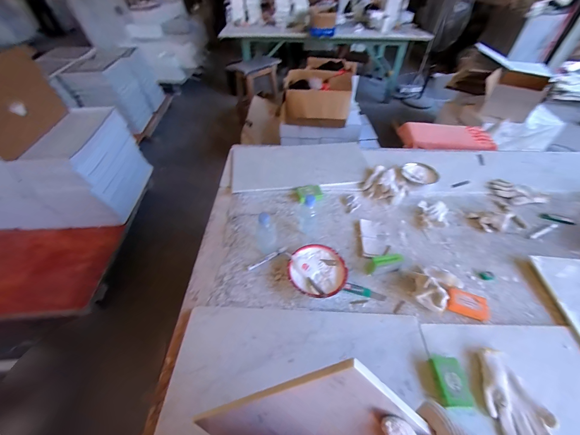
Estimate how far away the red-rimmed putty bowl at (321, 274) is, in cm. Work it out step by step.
Opposite edges: (287, 271), (348, 271)
True span: about 18.2 cm
Span in pixels = 348 - 287 = 61 px
Focal length: about 250 px
Depth = focal length * true span / span in pixels = 250 * 18.2 / 61 = 74.6 cm
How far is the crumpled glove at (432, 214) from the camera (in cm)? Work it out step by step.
Opposite edges: (418, 214), (447, 213)
True span: about 11.2 cm
Span in pixels = sqrt((447 - 418)^2 + (214 - 213)^2) = 29 px
Depth = focal length * true span / span in pixels = 250 * 11.2 / 29 = 96.6 cm
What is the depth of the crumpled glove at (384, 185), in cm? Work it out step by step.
Opposite edges: (369, 173), (404, 198)
True span: about 17.6 cm
Span in pixels = sqrt((404 - 369)^2 + (198 - 173)^2) = 43 px
Depth = focal length * true span / span in pixels = 250 * 17.6 / 43 = 102.3 cm
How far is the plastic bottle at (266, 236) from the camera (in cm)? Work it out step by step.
Opposite edges: (263, 212), (268, 254)
True span: about 13.3 cm
Span in pixels = sqrt((268 - 263)^2 + (254 - 212)^2) = 42 px
Depth = focal length * true span / span in pixels = 250 * 13.3 / 42 = 79.2 cm
